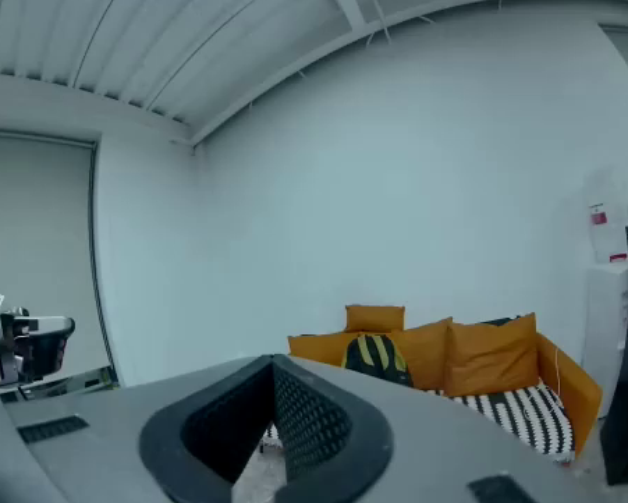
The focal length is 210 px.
Can you tell how far point <132, 163> is from the camera in metres? No need to be exact. 1.3
Point <212, 252>: how much farther than point <276, 64> in metres? No need to be exact. 0.6
camera to point <366, 245> distance pls
[metres] No need to be exact. 1.3
Which has the larger distance to the camera, point <107, 273> or point <192, 255>? point <192, 255>
If I drew a straight line from point <192, 255> to point <132, 163>, how long would it be in metres? No need to be exact. 1.0
